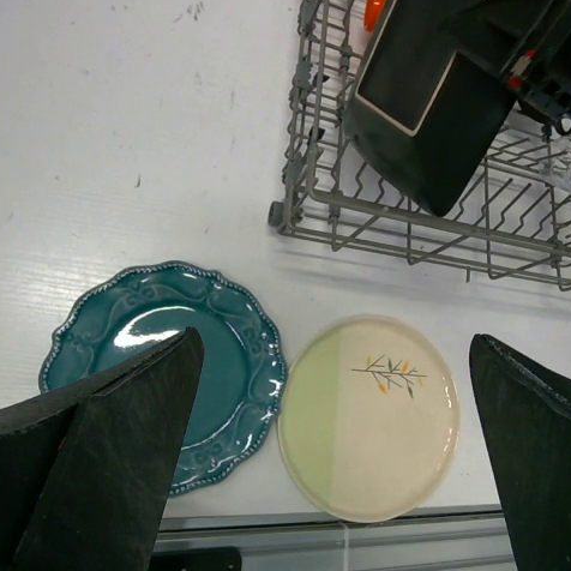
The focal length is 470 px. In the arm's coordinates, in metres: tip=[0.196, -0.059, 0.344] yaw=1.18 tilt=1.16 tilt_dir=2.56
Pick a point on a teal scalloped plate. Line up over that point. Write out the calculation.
Teal scalloped plate: pixel (227, 373)
Where the gripper would land: (208, 377)
Error right in the picture ≈ 0.016 m
Error up in the picture ≈ 0.005 m
Picture right, in the arm's axes = (cos(yaw), sin(yaw)) = (cos(1.18), sin(1.18)) = (0.381, 0.925)
Picture up, in the arm's axes = (-sin(yaw), cos(yaw)) = (-0.925, 0.381)
Move = error right × picture right + error up × picture up = 0.016 × (0.381, 0.925) + 0.005 × (-0.925, 0.381) = (0.001, 0.017) m
Goal = tip + move = (0.196, -0.059) + (0.001, 0.017) = (0.197, -0.042) m
Distance to move = √(0.001² + 0.017²) = 0.017 m
Lined up to begin with (within 0.02 m)? 0.017 < 0.02, so yes
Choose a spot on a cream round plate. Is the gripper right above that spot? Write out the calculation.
Cream round plate: pixel (367, 415)
Where the gripper would land: (208, 377)
Error right in the picture ≈ 0.166 m
Error up in the picture ≈ -0.035 m
Picture right, in the arm's axes = (cos(yaw), sin(yaw)) = (cos(1.18), sin(1.18)) = (0.381, 0.925)
Picture up, in the arm's axes = (-sin(yaw), cos(yaw)) = (-0.925, 0.381)
Move = error right × picture right + error up × picture up = 0.166 × (0.381, 0.925) + (-0.035) × (-0.925, 0.381) = (0.096, 0.140) m
Goal = tip + move = (0.196, -0.059) + (0.096, 0.140) = (0.292, 0.081) m
Distance to move = √(0.096² + 0.140²) = 0.170 m
Lined up (within 0.02 m)? 0.170 ≥ 0.02, so no
